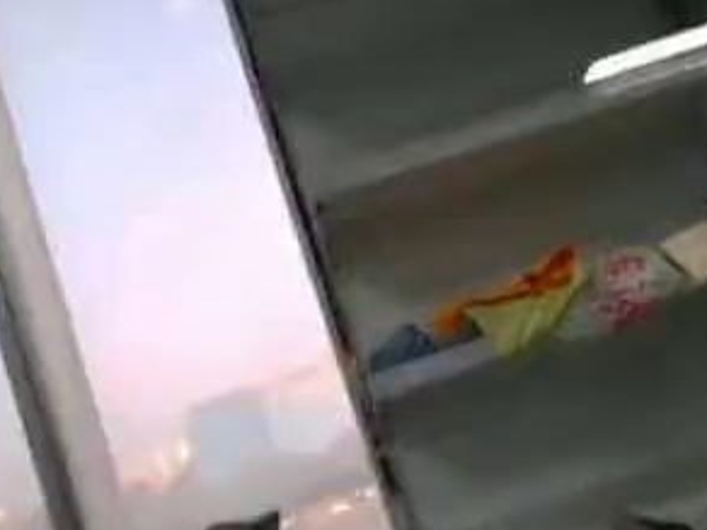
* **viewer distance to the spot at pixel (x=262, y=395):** 1.80 m
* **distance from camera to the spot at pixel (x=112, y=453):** 1.79 m
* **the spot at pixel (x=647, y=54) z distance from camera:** 1.72 m
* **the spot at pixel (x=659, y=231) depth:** 1.67 m
